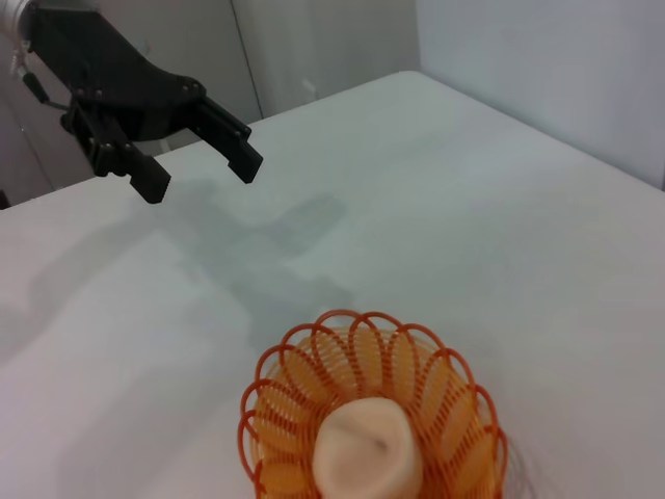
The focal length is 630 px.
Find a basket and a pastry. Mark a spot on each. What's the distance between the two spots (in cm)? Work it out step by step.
Basket: at (453, 421), depth: about 35.3 cm
Pastry: at (369, 448), depth: about 33.0 cm
Offset in the image plane: about 4.9 cm
Depth offset = 35.3 - 33.0 = 2.3 cm
Straight-line distance = sqrt(offset in the image plane^2 + depth offset^2) = sqrt(4.9^2 + 2.3^2) = 5.4 cm
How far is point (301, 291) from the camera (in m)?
0.519
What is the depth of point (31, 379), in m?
0.482
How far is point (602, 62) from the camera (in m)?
0.563
